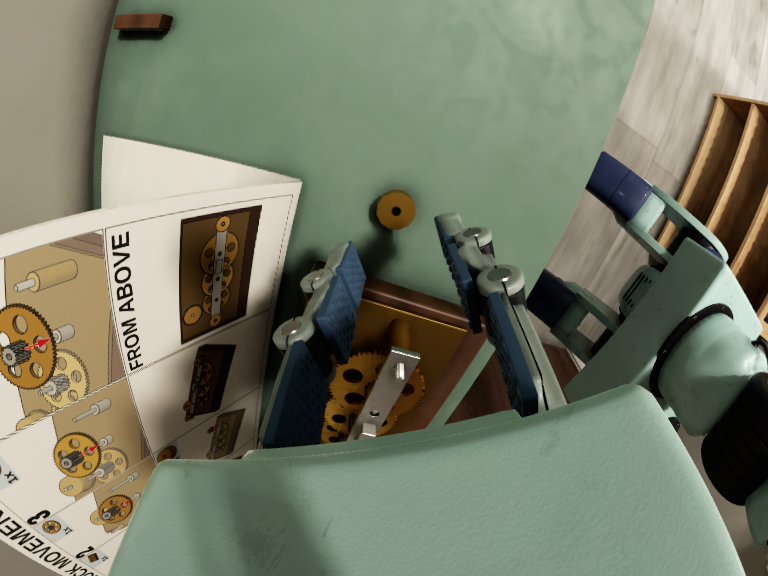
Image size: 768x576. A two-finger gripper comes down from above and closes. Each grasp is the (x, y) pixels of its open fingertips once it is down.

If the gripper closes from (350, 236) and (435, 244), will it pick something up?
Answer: No

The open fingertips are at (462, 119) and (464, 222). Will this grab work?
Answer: No

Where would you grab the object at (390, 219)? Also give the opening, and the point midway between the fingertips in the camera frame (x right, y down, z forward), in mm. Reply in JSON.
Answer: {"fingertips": [[361, 207], [428, 206]], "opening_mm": 48, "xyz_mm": [8, -57, 239]}

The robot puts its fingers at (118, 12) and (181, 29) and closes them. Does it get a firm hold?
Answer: No

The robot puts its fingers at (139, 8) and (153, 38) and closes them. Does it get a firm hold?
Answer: No

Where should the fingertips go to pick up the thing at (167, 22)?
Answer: [[141, 43], [151, 3]]

